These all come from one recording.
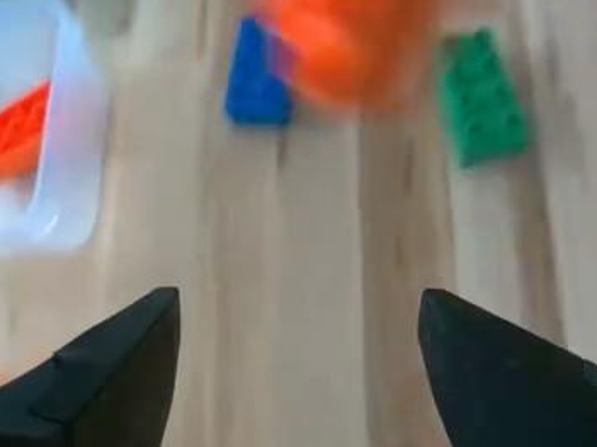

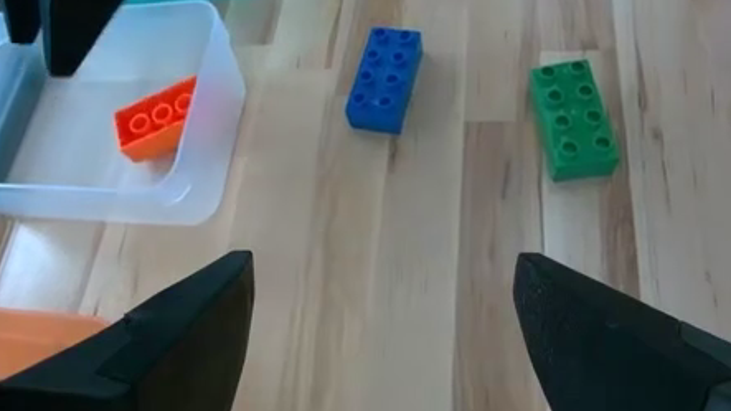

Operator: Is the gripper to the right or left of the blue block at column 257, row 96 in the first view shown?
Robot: Right.
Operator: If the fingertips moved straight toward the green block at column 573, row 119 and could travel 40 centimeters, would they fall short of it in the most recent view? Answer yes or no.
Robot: No.
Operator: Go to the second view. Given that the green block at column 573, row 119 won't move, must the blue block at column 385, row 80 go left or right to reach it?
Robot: Right.
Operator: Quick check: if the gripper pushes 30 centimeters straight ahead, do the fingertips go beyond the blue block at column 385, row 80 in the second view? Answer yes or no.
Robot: Yes.
